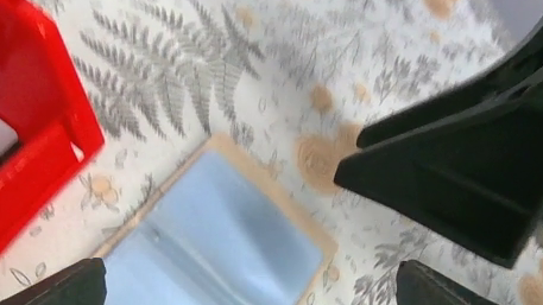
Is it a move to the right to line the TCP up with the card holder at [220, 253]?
no
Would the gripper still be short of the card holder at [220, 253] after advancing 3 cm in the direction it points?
yes
